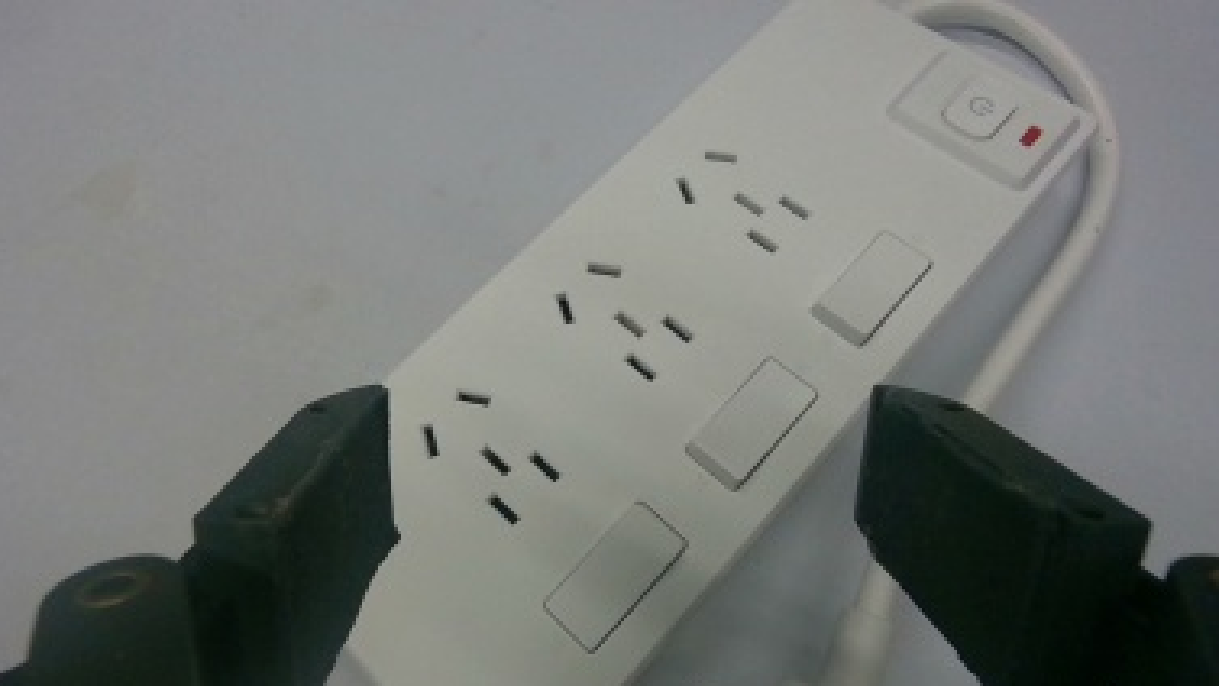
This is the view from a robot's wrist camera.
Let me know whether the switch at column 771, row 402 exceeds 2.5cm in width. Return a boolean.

false

